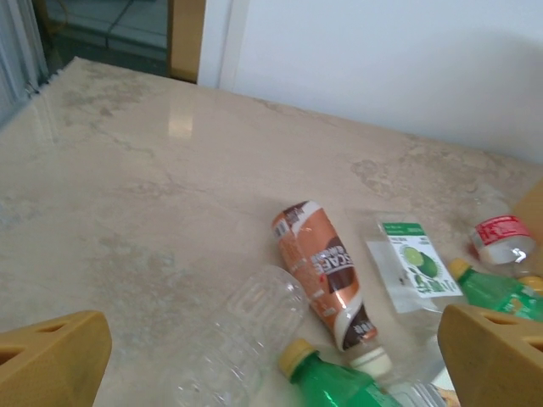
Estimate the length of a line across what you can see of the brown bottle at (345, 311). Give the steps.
Physical size ≈ 16.2 cm
Edges: (288, 207), (381, 375)
Apparent size = sqrt((381 - 288)^2 + (375 - 207)^2) = 192 px
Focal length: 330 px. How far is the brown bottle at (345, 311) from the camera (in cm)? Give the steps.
Depth = focal length * physical size / apparent size = 330 * 16.2 / 192 = 27.8 cm
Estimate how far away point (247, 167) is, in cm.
44.2
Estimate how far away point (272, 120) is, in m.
0.538
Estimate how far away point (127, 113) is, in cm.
45.9
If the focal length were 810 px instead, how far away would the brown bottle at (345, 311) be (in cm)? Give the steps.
Depth = focal length * physical size / apparent size = 810 * 16.2 / 192 = 68.3 cm
